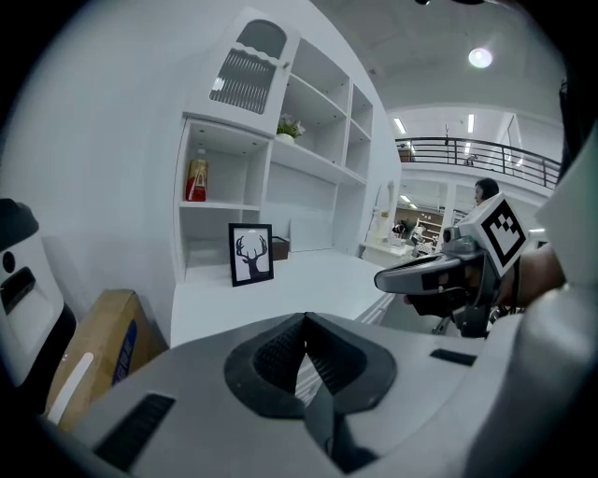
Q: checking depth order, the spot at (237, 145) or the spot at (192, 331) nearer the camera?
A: The closer one is the spot at (192, 331).
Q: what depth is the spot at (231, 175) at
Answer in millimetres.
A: The camera is 575mm from the spot at (231, 175).
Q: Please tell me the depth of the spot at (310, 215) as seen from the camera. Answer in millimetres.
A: About 961mm.
